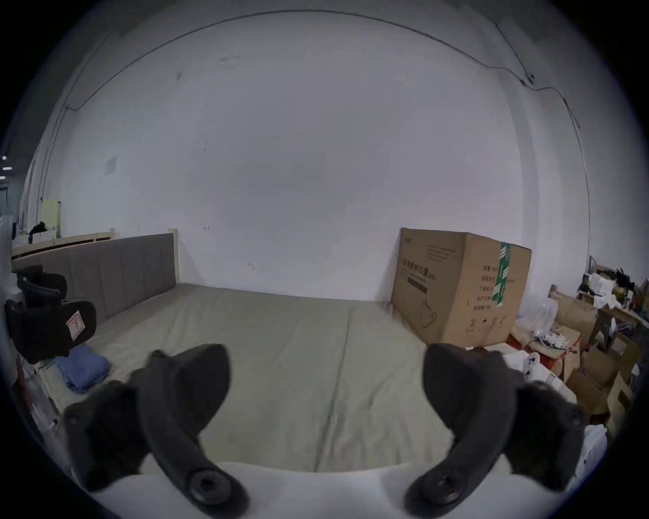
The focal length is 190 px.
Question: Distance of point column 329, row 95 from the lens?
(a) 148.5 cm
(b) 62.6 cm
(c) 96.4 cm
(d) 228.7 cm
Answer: (c) 96.4 cm

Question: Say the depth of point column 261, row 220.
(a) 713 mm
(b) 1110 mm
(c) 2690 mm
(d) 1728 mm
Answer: (b) 1110 mm

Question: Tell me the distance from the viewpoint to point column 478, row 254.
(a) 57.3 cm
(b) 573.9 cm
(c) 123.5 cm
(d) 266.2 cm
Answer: (a) 57.3 cm

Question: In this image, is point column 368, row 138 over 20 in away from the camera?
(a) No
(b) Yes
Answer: (b) Yes

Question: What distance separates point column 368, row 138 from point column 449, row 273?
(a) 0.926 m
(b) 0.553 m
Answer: (a) 0.926 m

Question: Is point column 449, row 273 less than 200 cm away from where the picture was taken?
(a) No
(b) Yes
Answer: (b) Yes

